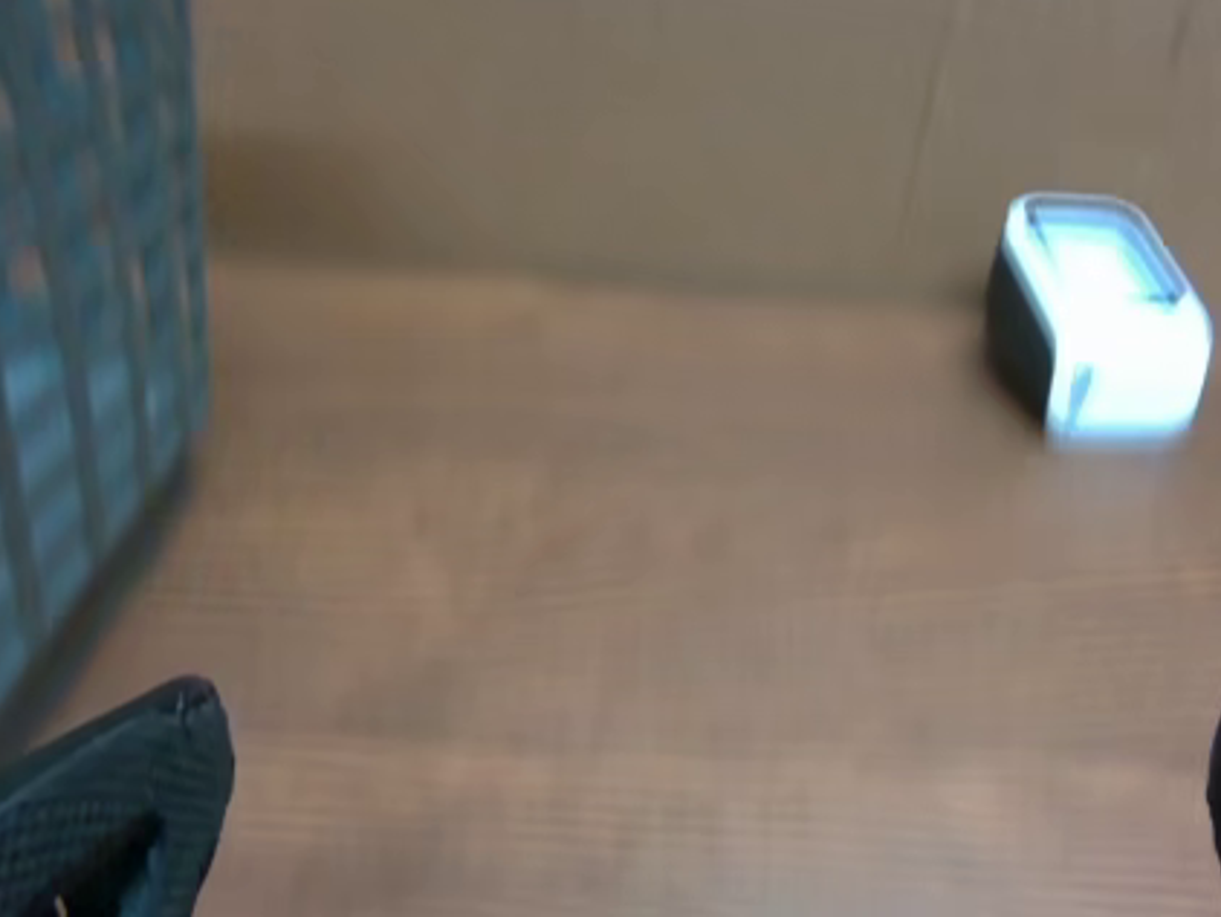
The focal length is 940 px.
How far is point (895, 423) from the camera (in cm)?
49.7
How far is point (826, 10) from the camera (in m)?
0.54
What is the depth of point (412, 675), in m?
0.32
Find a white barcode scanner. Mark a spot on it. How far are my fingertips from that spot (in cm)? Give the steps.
Where the fingertips would meet: pixel (694, 731), depth ≈ 9.5 cm
White barcode scanner: pixel (1095, 328), depth ≈ 47.5 cm
Ahead = object depth - fingertip depth = 47.5 - 9.5 = 38.0 cm
Right of the fingertips ≈ 19.9 cm
Down from the fingertips ≈ -6.9 cm
Straight-line distance = sqrt(ahead^2 + right^2 + down^2) = sqrt(38.0^2 + 19.9^2 + (-6.9)^2) = 43.4 cm
